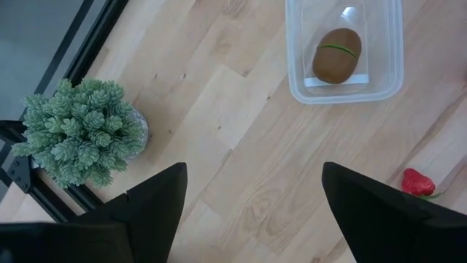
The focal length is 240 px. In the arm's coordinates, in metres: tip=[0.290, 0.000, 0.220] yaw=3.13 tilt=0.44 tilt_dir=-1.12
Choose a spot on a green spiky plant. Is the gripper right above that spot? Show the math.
Green spiky plant: at (83, 134)
Spot straight below the gripper: (277, 154)
Error right in the image: about -0.222 m
Error up in the image: about 0.025 m
Image right, in the arm's axes = (cos(yaw), sin(yaw)) = (cos(3.13), sin(3.13)) = (-1.000, 0.012)
Image up, in the arm's axes = (-sin(yaw), cos(yaw)) = (-0.012, -1.000)
Move = error right * image right + error up * image up = -0.222 * (-1.000, 0.012) + 0.025 * (-0.012, -1.000) = (0.222, -0.028) m
Goal = tip + move = (0.290, 0.000) + (0.222, -0.028) = (0.512, -0.028) m
Distance to move = sqrt(0.222^2 + (-0.028)^2) = 0.224 m
Lined up (within 0.02 m)? 0.224 >= 0.02, so no
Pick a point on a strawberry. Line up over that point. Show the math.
Strawberry: at (419, 185)
Spot straight below the gripper: (277, 154)
Error right in the image: about 0.162 m
Error up in the image: about -0.034 m
Image right, in the arm's axes = (cos(yaw), sin(yaw)) = (cos(3.13), sin(3.13)) = (-1.000, 0.012)
Image up, in the arm's axes = (-sin(yaw), cos(yaw)) = (-0.012, -1.000)
Move = error right * image right + error up * image up = 0.162 * (-1.000, 0.012) + (-0.034) * (-0.012, -1.000) = (-0.162, 0.036) m
Goal = tip + move = (0.290, 0.000) + (-0.162, 0.036) = (0.128, 0.036) m
Distance to move = sqrt((-0.162)^2 + 0.036^2) = 0.166 m
Already lined up (within 0.02 m)? 0.166 >= 0.02, so no
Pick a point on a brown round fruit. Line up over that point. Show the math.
Brown round fruit: at (338, 54)
Spot straight below the gripper: (277, 154)
Error right in the image: about 0.074 m
Error up in the image: about 0.118 m
Image right, in the arm's axes = (cos(yaw), sin(yaw)) = (cos(3.13), sin(3.13)) = (-1.000, 0.012)
Image up, in the arm's axes = (-sin(yaw), cos(yaw)) = (-0.012, -1.000)
Move = error right * image right + error up * image up = 0.074 * (-1.000, 0.012) + 0.118 * (-0.012, -1.000) = (-0.075, -0.117) m
Goal = tip + move = (0.290, 0.000) + (-0.075, -0.117) = (0.215, -0.117) m
Distance to move = sqrt((-0.075)^2 + (-0.117)^2) = 0.139 m
Already lined up (within 0.02 m)? 0.139 >= 0.02, so no
